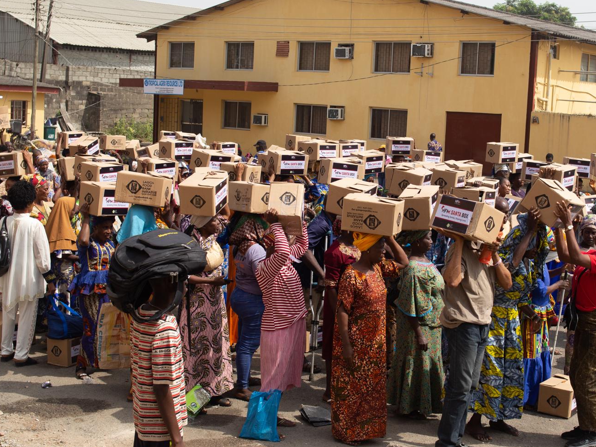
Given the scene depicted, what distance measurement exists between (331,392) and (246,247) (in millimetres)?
1458

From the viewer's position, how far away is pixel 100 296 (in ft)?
26.3

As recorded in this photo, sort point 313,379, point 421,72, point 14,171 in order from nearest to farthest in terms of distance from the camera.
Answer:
point 313,379 < point 14,171 < point 421,72

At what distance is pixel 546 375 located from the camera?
765 centimetres

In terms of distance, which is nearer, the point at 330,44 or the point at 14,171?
the point at 14,171

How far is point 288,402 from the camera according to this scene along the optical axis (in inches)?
302

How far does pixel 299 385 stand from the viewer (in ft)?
23.7

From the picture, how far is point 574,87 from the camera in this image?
27966 mm

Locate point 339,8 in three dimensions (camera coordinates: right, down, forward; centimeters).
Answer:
(153, -784, 3100)

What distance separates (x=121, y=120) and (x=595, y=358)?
35.9 metres

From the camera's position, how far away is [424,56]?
28.9 metres

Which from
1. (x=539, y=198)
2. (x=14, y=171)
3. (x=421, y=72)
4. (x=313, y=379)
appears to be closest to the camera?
(x=539, y=198)

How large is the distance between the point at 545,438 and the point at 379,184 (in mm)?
6540

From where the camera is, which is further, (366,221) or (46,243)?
(46,243)

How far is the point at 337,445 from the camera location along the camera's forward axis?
6669 mm

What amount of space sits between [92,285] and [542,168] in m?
5.88

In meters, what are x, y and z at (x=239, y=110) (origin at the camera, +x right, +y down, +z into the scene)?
(-2.40, -4.62, 34.87)

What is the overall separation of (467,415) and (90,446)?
3.03 m

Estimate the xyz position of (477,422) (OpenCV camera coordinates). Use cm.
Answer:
(146, 162, 686)

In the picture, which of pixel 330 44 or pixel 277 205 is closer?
pixel 277 205

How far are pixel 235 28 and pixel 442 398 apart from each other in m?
28.6

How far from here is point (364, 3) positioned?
30.4 m

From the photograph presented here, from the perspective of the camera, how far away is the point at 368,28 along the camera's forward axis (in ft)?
99.8
